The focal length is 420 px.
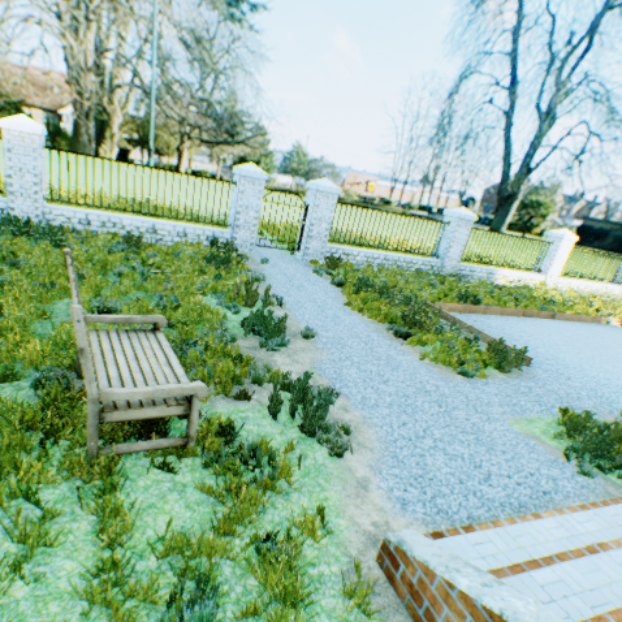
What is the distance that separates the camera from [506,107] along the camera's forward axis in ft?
213

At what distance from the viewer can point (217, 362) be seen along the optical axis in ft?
18.3

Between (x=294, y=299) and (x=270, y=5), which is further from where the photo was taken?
(x=270, y=5)

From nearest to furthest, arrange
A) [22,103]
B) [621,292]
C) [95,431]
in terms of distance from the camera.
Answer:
[95,431], [621,292], [22,103]

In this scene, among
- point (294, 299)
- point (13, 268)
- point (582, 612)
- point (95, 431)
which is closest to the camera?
point (582, 612)

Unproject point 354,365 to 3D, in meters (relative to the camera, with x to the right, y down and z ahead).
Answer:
(0.65, 0.86, 6.39)

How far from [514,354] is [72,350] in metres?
7.33

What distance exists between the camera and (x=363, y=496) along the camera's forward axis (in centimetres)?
365

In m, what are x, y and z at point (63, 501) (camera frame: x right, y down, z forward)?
(-1.84, 1.42, 2.86)

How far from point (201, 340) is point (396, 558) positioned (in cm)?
395

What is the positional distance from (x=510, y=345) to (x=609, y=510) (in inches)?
213

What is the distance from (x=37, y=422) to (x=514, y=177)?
247 ft

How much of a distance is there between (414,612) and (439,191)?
7324 centimetres

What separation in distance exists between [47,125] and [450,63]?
54.7 meters

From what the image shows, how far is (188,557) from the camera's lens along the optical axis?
2563mm

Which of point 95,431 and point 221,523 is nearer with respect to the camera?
point 221,523

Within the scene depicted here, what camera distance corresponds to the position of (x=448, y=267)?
16.1 metres

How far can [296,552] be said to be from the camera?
2.86 meters

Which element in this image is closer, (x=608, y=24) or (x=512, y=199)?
(x=608, y=24)

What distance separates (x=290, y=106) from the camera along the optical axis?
6462 cm

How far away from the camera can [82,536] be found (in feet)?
8.62

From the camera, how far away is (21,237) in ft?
28.6

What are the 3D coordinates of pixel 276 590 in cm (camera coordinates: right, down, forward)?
(-22, 178, 247)
